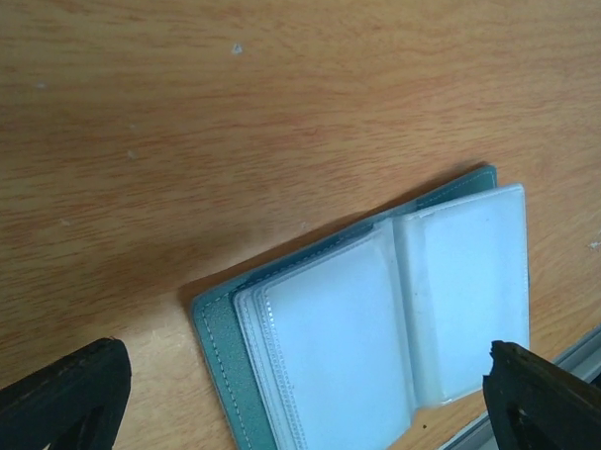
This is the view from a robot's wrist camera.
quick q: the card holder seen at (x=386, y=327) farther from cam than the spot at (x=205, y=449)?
yes
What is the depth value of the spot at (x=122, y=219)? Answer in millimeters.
106 mm
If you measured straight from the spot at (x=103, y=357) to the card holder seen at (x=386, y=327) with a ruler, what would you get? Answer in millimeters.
105 mm
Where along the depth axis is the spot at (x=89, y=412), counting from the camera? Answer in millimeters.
82 mm
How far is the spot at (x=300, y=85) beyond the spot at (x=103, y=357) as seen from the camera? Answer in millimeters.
44 mm
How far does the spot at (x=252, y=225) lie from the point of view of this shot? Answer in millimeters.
127 mm
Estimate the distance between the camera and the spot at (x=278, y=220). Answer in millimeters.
132 mm
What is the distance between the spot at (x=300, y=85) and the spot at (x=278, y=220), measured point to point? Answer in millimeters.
45 mm
